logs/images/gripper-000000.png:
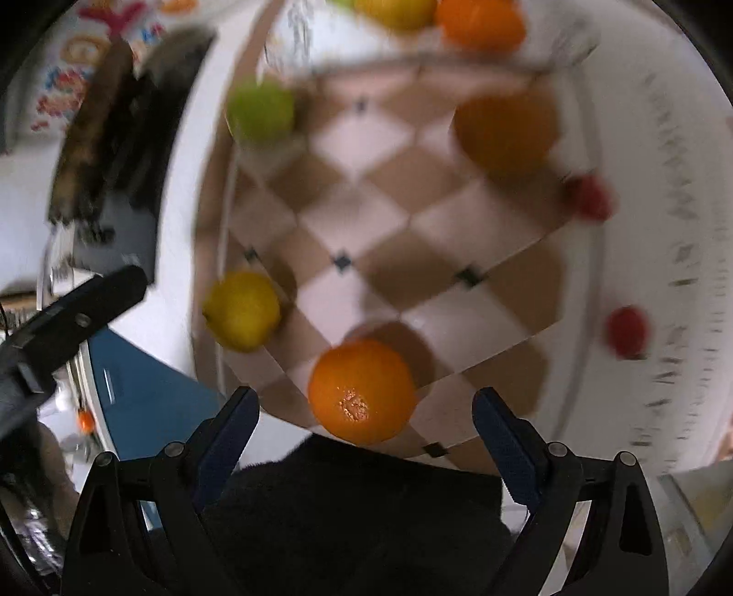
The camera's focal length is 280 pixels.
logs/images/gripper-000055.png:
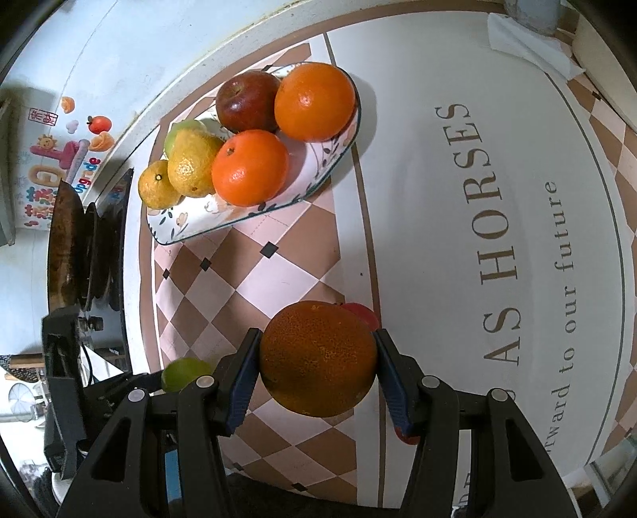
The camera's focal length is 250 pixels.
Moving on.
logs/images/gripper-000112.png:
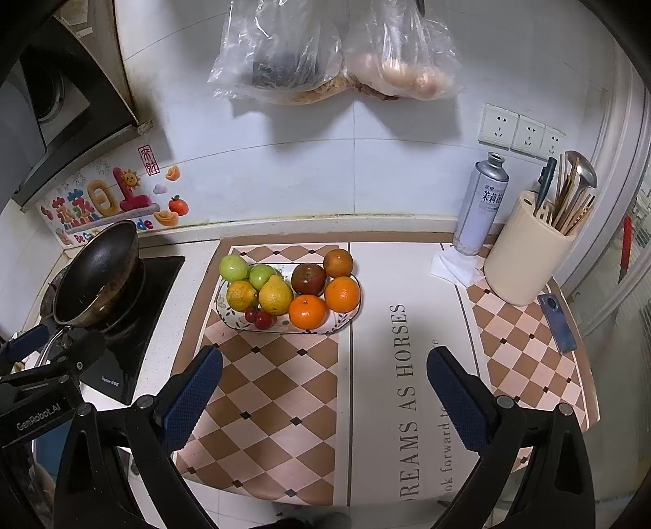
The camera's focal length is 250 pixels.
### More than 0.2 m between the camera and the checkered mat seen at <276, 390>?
Yes

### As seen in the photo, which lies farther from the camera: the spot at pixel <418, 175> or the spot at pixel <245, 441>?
The spot at pixel <418, 175>

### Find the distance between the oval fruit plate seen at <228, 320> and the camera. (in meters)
0.440 m

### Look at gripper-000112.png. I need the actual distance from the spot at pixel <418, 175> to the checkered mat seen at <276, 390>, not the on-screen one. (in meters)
0.501 m

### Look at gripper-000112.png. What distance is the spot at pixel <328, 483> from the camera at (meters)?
0.273 m

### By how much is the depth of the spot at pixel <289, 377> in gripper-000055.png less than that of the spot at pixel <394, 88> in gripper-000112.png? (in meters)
0.188 m

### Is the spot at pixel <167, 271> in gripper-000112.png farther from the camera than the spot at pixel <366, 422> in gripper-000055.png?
Yes

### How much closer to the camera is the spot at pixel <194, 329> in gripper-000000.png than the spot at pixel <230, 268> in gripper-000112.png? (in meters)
0.196 m

